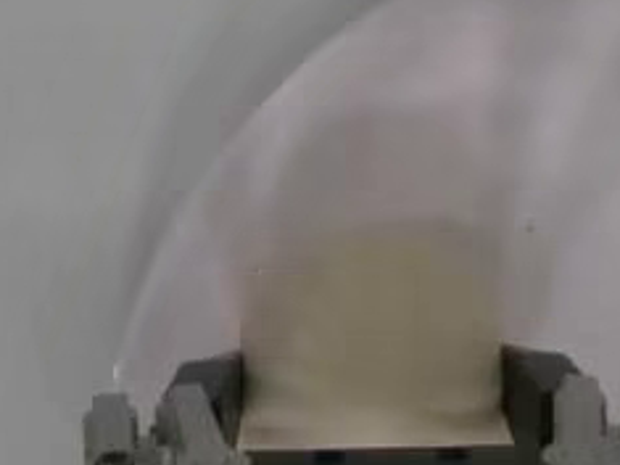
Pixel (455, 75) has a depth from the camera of 0.24 m.
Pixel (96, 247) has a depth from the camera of 0.27 m.
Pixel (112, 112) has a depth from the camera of 0.27 m.
